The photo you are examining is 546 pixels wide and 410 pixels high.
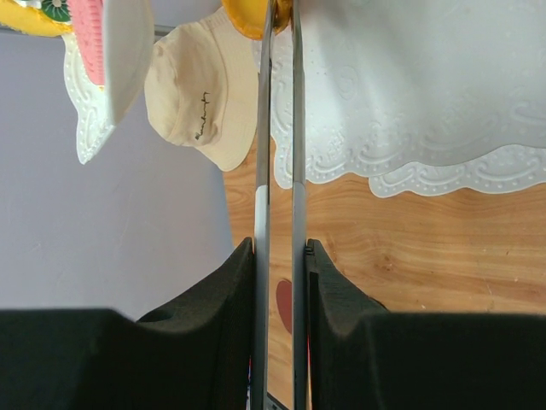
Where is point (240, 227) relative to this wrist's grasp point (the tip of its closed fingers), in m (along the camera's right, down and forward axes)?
(-0.065, 0.023, 0.545)

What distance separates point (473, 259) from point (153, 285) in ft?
1.86

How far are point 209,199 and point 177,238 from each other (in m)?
0.10

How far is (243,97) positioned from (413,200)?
0.34m

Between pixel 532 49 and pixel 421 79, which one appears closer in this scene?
pixel 532 49

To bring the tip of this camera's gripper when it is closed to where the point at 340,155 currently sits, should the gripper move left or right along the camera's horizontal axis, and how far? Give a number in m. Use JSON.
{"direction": "right", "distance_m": 0.034}

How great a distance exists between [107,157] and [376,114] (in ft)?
1.94

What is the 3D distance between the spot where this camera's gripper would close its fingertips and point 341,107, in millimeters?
101

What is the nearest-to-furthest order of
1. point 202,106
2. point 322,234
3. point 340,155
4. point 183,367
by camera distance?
point 183,367 < point 340,155 < point 322,234 < point 202,106

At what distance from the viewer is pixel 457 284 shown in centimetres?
30.2

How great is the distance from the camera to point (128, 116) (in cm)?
68.6

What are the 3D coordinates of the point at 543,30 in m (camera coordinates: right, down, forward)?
(0.085, -0.055, 0.108)

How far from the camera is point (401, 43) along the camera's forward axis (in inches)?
6.32

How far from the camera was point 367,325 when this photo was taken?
1.57 inches

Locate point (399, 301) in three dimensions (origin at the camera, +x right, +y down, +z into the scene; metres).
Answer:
(0.129, 0.097, 0.363)

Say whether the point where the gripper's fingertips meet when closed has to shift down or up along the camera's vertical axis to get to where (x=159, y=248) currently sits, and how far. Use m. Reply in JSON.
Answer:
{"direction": "down", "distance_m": 0.063}

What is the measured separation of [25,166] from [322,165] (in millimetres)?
575

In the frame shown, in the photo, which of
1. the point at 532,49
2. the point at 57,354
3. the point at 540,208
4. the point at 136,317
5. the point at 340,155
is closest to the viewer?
the point at 57,354

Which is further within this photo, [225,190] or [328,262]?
[225,190]

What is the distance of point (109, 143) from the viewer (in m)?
0.67

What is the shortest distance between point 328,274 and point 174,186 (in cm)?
65.0

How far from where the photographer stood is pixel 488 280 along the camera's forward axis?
0.28m

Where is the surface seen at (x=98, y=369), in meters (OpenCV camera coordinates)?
(-0.017, 0.016, 0.038)

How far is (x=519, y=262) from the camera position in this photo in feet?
0.83

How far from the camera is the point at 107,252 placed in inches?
25.97

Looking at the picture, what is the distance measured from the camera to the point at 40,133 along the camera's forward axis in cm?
62.0

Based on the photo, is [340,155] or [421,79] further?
[340,155]
